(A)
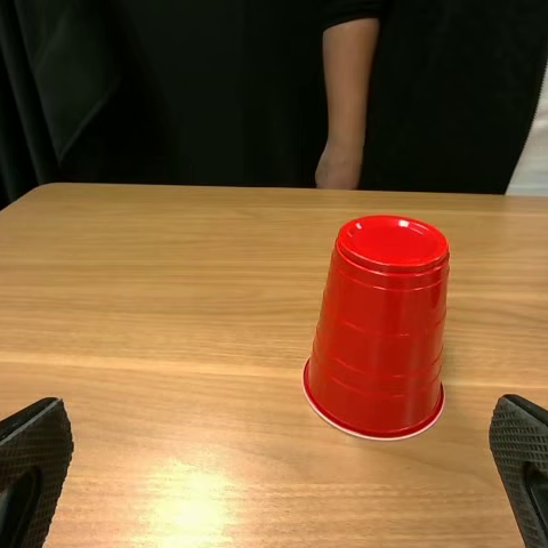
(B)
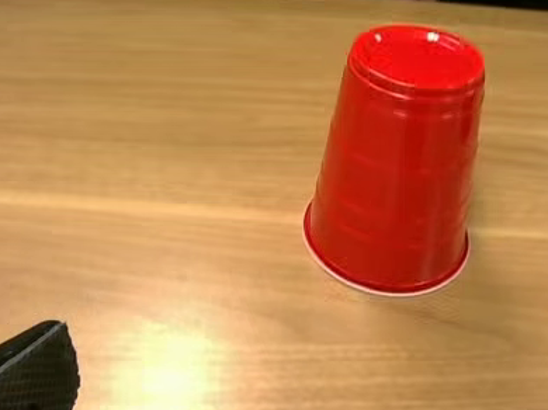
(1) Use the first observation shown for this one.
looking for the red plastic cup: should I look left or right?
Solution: right
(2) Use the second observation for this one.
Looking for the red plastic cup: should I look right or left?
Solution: right
